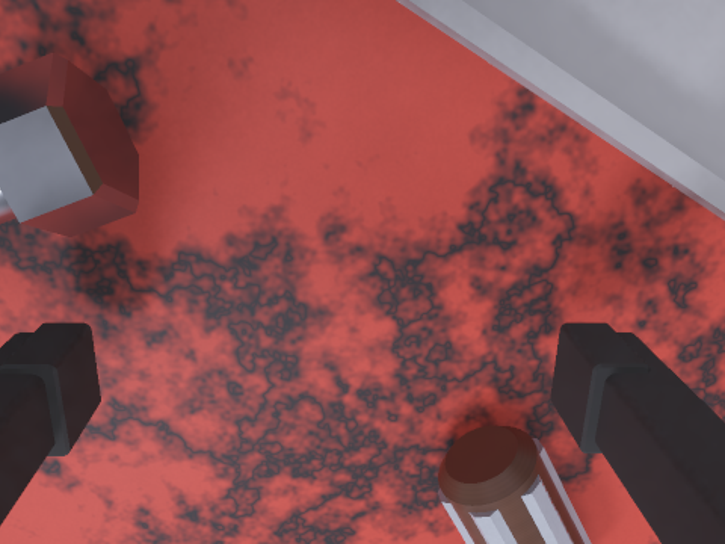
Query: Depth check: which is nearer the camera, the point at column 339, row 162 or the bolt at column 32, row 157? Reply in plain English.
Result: Closer: the bolt at column 32, row 157
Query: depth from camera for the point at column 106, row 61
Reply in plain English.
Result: Close to 11.5 cm.
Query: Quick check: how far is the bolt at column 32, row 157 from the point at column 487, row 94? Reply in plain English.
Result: Somewhere around 7.9 cm.
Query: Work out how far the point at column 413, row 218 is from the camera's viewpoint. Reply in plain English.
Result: The point at column 413, row 218 sits about 13.0 cm away.
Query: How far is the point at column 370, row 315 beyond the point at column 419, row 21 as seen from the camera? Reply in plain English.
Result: 2.1 cm behind.
